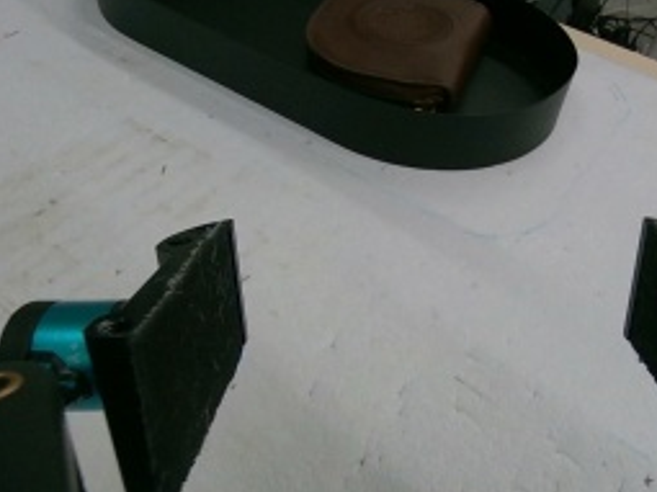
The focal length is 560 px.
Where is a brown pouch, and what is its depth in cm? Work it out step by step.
Location: (398, 34)
Opposite edges: (316, 14), (473, 63)
Apparent size = √((473 − 316)² + (63 − 14)²) = 164 px
Actual size ≈ 8.4 cm
Depth = focal length × actual size / apparent size = 560 × 8.4 / 164 = 28.7 cm
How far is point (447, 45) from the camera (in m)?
0.278
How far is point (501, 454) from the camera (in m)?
0.170
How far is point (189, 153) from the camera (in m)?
0.248
